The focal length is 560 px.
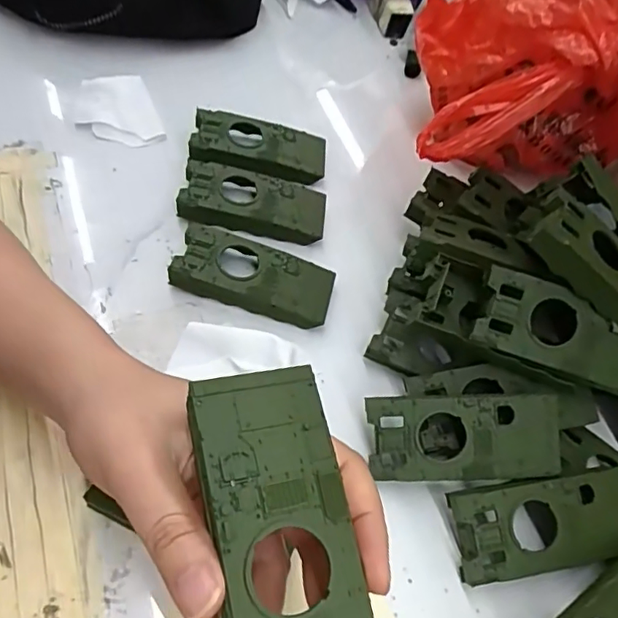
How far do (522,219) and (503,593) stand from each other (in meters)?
0.23

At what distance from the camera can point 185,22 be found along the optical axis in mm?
496

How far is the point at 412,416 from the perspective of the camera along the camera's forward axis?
1.023 feet

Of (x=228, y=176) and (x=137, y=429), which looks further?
(x=228, y=176)

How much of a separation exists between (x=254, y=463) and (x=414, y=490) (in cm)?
16.6

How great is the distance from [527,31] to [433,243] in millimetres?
163

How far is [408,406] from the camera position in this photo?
0.31m

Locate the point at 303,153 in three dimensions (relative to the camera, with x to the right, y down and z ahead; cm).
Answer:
(-0.5, -12.2, 44.5)

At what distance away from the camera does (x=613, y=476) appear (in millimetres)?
322

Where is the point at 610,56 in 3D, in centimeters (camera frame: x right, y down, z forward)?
(17.1, -14.4, 34.0)

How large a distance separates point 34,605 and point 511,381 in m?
0.28

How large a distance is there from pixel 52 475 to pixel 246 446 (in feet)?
0.52

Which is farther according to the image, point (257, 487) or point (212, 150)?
point (212, 150)

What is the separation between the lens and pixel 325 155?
455mm

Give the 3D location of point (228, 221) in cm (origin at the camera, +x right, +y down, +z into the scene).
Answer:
(-5.7, -6.2, 39.4)

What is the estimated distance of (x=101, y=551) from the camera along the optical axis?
0.27m

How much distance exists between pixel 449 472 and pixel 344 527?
0.469 ft

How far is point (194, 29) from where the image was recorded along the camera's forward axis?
1.664 ft

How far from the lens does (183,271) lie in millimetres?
354

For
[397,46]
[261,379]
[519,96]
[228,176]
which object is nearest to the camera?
[261,379]

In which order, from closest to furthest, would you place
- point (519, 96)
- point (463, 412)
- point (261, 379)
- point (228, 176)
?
point (261, 379) < point (463, 412) < point (519, 96) < point (228, 176)

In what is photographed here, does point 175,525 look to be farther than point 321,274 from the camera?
No

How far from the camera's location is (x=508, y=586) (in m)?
0.30
